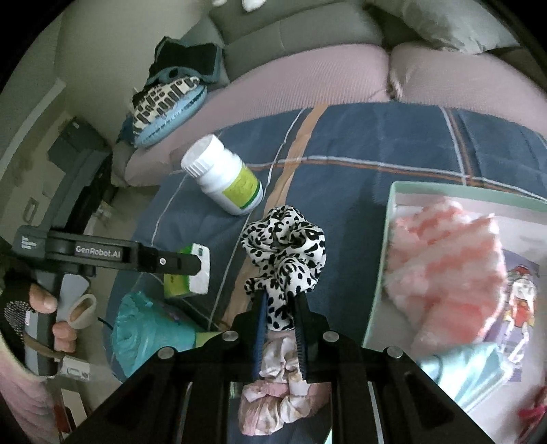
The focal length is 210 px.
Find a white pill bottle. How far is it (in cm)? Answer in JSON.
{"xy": [222, 174], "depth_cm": 21.2}
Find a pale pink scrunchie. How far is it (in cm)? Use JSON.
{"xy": [277, 396], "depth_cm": 12.7}
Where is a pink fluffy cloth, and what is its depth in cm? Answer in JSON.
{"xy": [440, 266], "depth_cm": 9.4}
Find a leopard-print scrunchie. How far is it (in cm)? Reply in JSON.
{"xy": [285, 246], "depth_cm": 14.5}
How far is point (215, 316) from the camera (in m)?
0.209
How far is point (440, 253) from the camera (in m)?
0.095
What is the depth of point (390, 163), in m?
0.188
